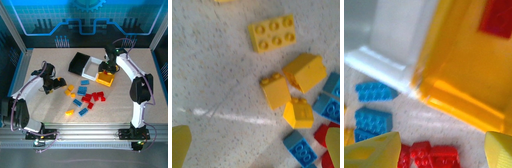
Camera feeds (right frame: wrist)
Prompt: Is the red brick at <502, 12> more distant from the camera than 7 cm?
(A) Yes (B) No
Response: (A)

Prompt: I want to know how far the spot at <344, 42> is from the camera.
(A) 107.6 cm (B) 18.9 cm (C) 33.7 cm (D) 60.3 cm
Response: (B)

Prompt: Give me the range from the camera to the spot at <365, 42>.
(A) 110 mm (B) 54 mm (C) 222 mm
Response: (C)

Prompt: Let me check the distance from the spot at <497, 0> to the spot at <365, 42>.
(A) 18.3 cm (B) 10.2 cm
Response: (A)

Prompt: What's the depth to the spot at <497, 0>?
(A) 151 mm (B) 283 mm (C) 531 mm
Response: (A)

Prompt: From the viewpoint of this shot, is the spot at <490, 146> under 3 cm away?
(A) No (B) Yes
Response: (A)

